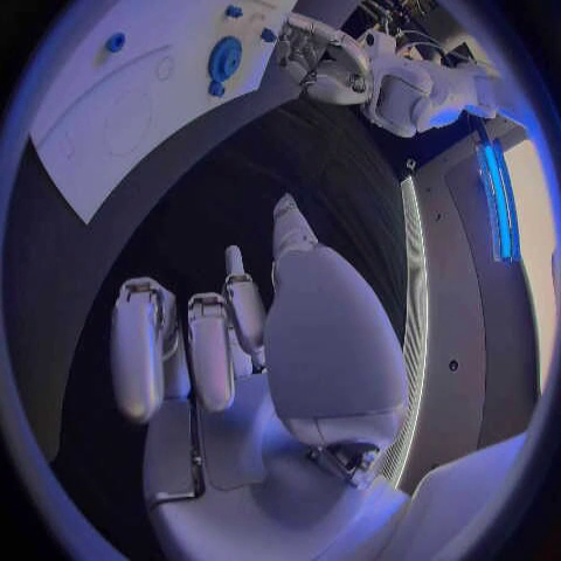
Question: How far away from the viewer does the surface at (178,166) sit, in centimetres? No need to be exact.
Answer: It's about 23 cm away.

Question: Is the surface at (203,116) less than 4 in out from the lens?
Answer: No.

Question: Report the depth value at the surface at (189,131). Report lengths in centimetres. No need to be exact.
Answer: The camera is 19 cm from the surface at (189,131).

